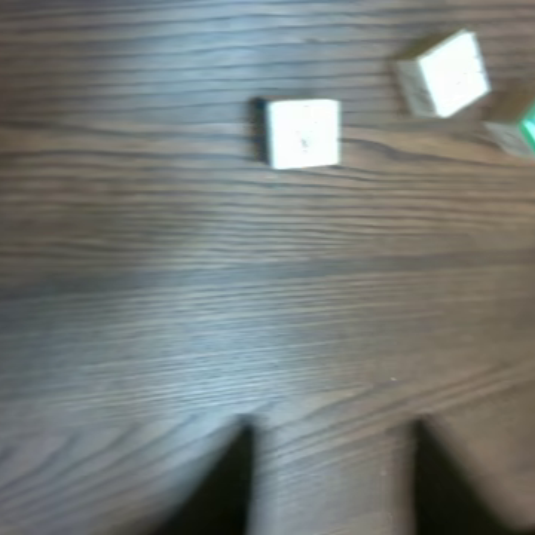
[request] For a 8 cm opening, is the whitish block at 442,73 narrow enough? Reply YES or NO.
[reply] YES
